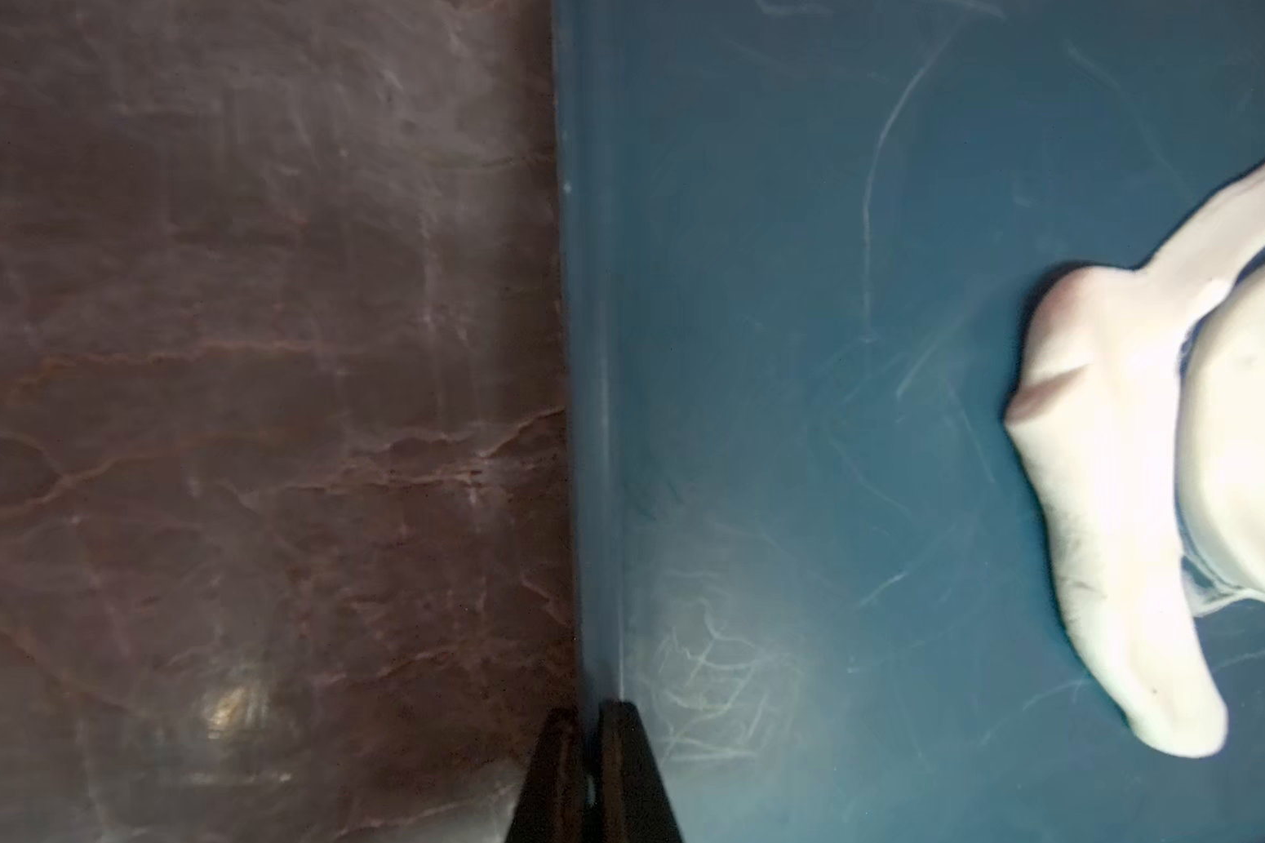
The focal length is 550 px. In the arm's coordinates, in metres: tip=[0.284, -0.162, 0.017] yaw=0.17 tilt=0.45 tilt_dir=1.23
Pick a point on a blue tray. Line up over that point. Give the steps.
Blue tray: pixel (862, 126)
Going straight down, the gripper lands at: (588, 718)
Gap right in the picture ≈ 0.047 m
Gap up in the picture ≈ 0.097 m
Picture right, in the arm's axes = (cos(yaw), sin(yaw)) = (cos(0.17), sin(0.17)) = (0.986, 0.169)
Picture up, in the arm's axes = (-sin(yaw), cos(yaw)) = (-0.169, 0.986)
Move = gap right × picture right + gap up × picture up = 0.047 × (0.986, 0.169) + 0.097 × (-0.169, 0.986) = (0.030, 0.104) m
Target = tip + move = (0.284, -0.162) + (0.030, 0.104) = (0.314, -0.058) m
Distance to move = √(0.030² + 0.104²) = 0.108 m
Lined up to begin with (within 0.02 m)? 0.108 ≥ 0.02, so no
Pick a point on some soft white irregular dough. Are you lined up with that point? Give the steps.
Soft white irregular dough: pixel (1096, 401)
Going straight down, the gripper lands at: (588, 718)
Gap right in the picture ≈ 0.096 m
Gap up in the picture ≈ 0.052 m
Picture right, in the arm's axes = (cos(yaw), sin(yaw)) = (cos(0.17), sin(0.17)) = (0.986, 0.169)
Picture up, in the arm's axes = (-sin(yaw), cos(yaw)) = (-0.169, 0.986)
Move = gap right × picture right + gap up × picture up = 0.096 × (0.986, 0.169) + 0.052 × (-0.169, 0.986) = (0.086, 0.067) m
Target = tip + move = (0.284, -0.162) + (0.086, 0.067) = (0.370, -0.095) m
Distance to move = √(0.086² + 0.067²) = 0.109 m
Lined up (within 0.02 m)? 0.109 ≥ 0.02, so no
